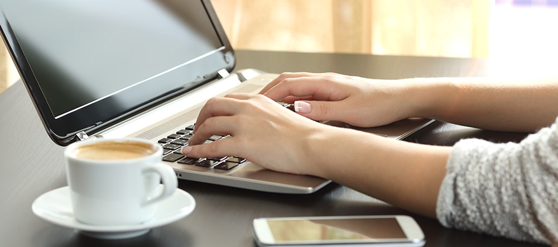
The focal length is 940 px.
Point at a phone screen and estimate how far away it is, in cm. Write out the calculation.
Pixel: (336, 230)
Edges: (269, 228), (402, 230)
Size in the image = √((402 − 269)² + (230 − 228)²) = 133 px
Actual size ≈ 11.7 cm
Depth = focal length × actual size / size in the image = 940 × 11.7 / 133 = 82.7 cm
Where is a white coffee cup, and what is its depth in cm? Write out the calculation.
Pixel: (116, 180)
Edges: (67, 178), (177, 183)
Size in the image = √((177 − 67)² + (183 − 178)²) = 110 px
Actual size ≈ 9.6 cm
Depth = focal length × actual size / size in the image = 940 × 9.6 / 110 = 82.0 cm
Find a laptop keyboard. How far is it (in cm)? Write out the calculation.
Pixel: (182, 142)
Edges: (163, 152), (293, 110)
Size in the image = √((293 − 163)² + (152 − 110)²) = 137 px
Actual size ≈ 14.8 cm
Depth = focal length × actual size / size in the image = 940 × 14.8 / 137 = 101.5 cm
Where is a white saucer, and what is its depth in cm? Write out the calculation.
Pixel: (65, 217)
Edges: (33, 212), (191, 212)
Size in the image = 191 − 33 = 158 px
Actual size ≈ 14.3 cm
Depth = focal length × actual size / size in the image = 940 × 14.3 / 158 = 85.1 cm
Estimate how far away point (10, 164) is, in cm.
105.1
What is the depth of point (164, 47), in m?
1.310
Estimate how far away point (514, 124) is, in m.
1.162
